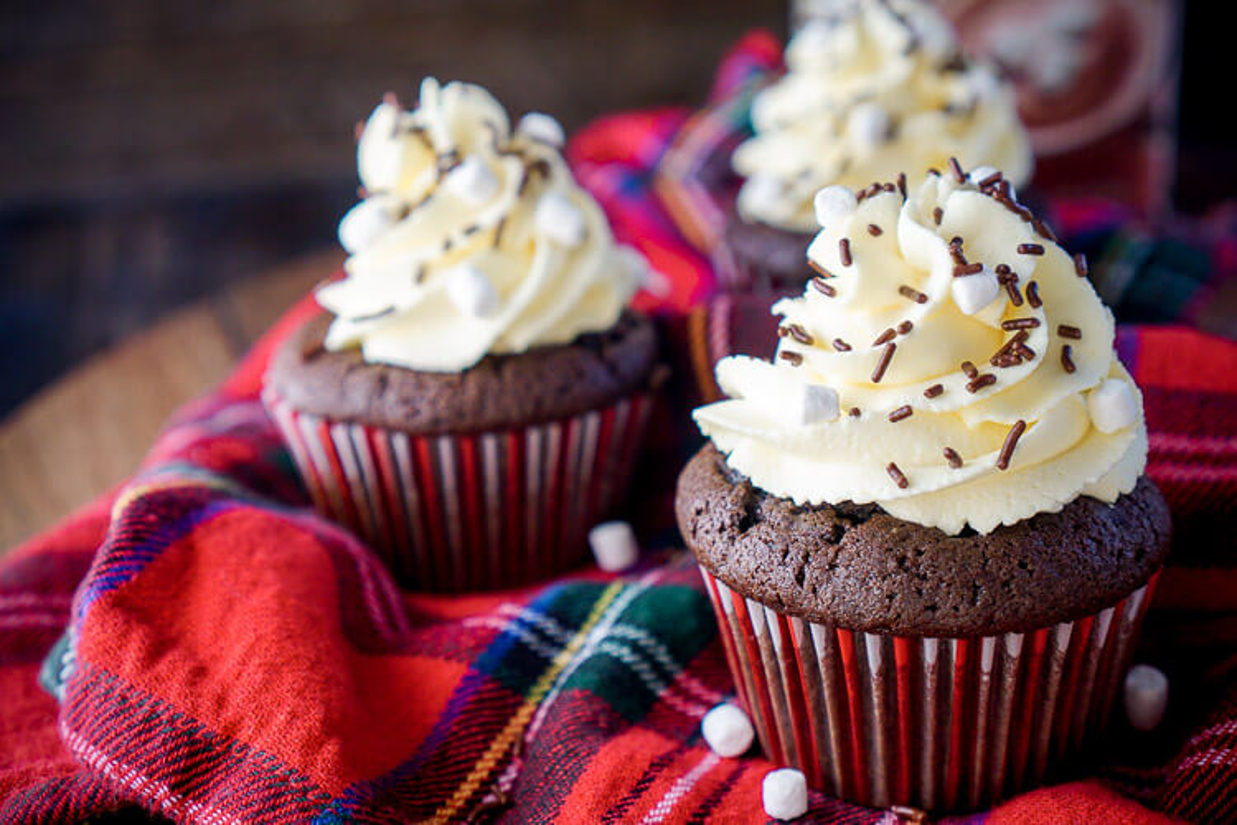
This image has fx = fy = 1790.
<question>Before I do anything, I need to know how wide the chocolate cupcake @ x=929, y=504 is.
a) 36mm b) 72mm c) 50mm</question>
<answer>b</answer>
<question>How long is the dark chocolate cupcake top @ x=917, y=560 in reality?
a) 38mm b) 67mm c) 22mm</question>
<answer>b</answer>
<question>So how far is the chocolate cupcake @ x=929, y=504 from the dark chocolate cupcake top @ x=917, y=560? A rough figure will do.</question>
<answer>8mm.</answer>
